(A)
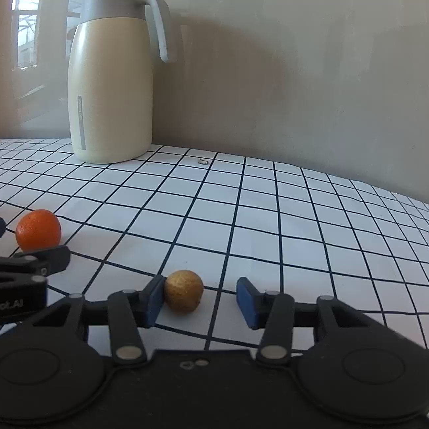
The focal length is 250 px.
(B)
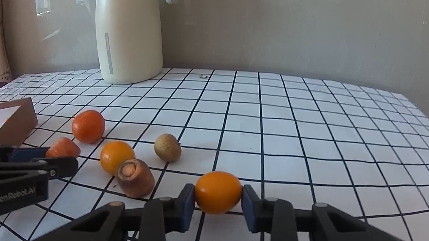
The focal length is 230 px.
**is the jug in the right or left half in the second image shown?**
Left.

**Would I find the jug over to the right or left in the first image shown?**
Left.

